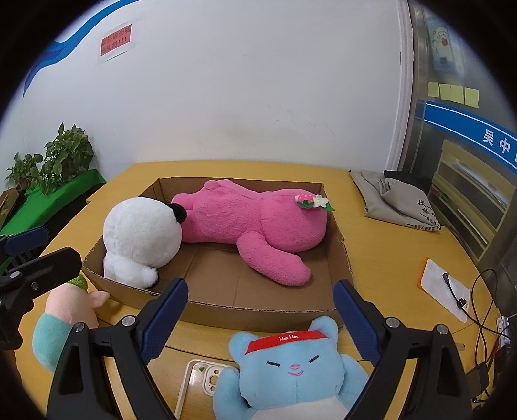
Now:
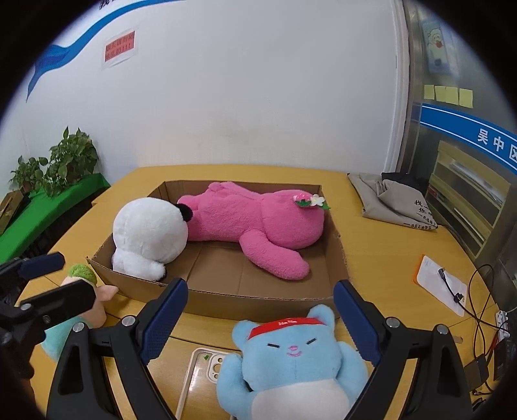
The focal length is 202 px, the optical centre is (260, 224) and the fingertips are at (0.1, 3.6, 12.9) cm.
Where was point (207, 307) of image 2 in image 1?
[202, 317]
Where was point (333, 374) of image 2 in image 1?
[336, 391]
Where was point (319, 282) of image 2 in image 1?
[321, 288]
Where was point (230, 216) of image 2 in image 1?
[227, 217]
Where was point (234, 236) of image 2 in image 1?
[231, 238]
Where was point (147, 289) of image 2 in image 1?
[139, 297]
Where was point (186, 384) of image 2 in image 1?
[182, 396]
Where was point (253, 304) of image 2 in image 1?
[251, 315]
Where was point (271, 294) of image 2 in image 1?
[271, 306]
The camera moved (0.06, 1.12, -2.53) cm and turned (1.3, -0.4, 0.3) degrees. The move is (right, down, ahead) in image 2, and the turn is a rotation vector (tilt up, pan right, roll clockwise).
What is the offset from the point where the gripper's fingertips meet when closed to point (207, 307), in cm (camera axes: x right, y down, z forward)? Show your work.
In image 1: (202, 317)
Lens distortion: too large to triangulate
Depth ≈ 26.8 cm
Right of the camera ≈ -7.7 cm
Down from the camera ≈ 12.1 cm
From the fingertips = (right, down, depth) - fingertips = (-7.7, 12.1, 26.8) - (0.1, 3.6, 12.9) = (-7.8, 8.5, 13.9) cm
Between the fingers? no
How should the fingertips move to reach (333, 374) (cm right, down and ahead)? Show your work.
In image 1: (336, 391)
Lens distortion: too large to triangulate
Depth ≈ 15.3 cm
Right of the camera ≈ 7.5 cm
Down from the camera ≈ 15.4 cm
From the fingertips = (right, down, depth) - fingertips = (7.5, 15.4, 15.3) - (0.1, 3.6, 12.9) = (7.4, 11.8, 2.4) cm
Between the fingers? no
